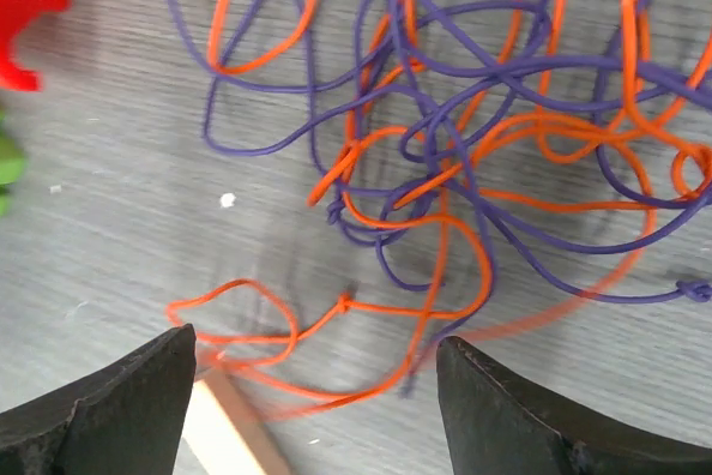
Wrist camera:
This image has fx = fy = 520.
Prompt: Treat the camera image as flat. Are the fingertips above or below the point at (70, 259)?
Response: below

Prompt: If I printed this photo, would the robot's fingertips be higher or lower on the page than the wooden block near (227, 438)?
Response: higher

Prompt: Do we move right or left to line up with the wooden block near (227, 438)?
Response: left

